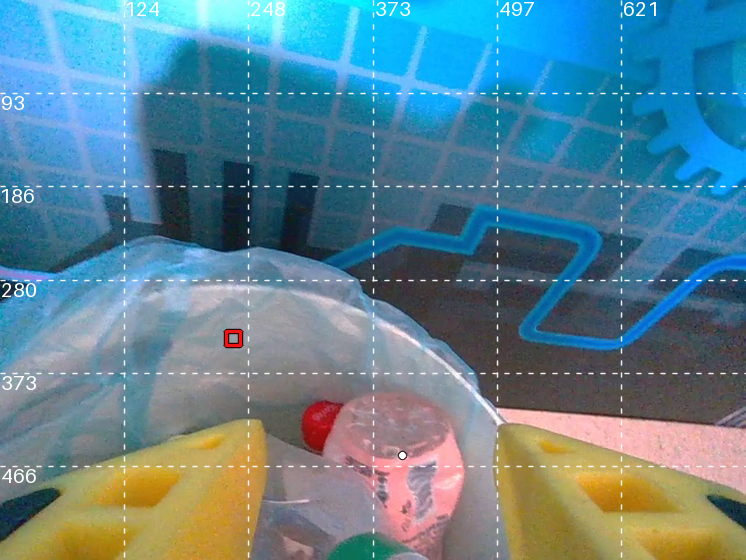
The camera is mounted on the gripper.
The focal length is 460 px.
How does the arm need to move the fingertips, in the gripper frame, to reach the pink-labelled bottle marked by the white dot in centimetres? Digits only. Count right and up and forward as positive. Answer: [1.0, -8.7, 7.5]
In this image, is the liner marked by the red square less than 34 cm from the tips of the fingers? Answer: Yep
